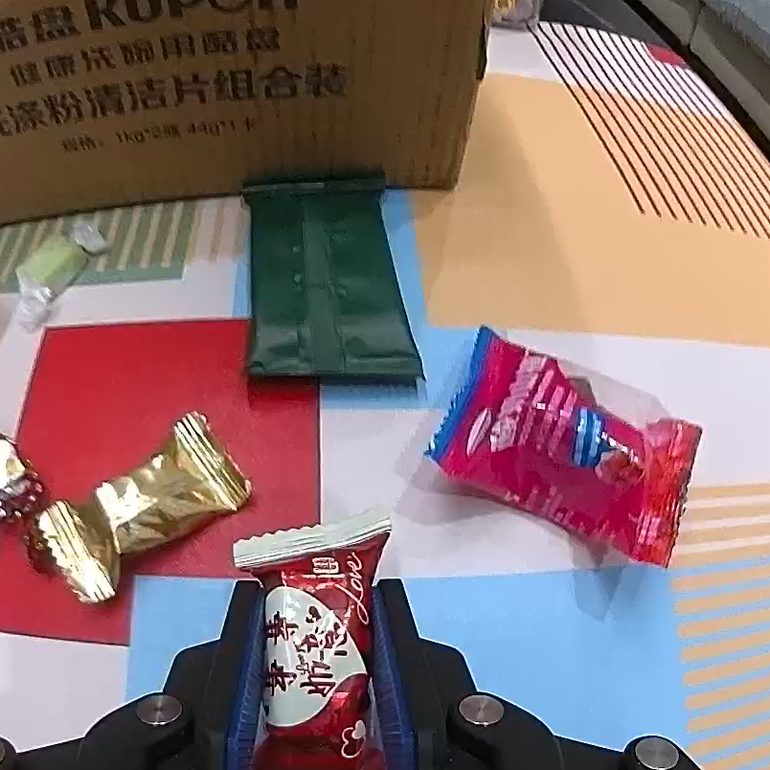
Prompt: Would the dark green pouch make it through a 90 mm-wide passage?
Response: Yes.

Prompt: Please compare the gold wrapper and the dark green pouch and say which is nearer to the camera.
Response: The gold wrapper.

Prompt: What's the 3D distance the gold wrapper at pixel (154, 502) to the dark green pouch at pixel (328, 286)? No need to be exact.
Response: Just about 86 mm.

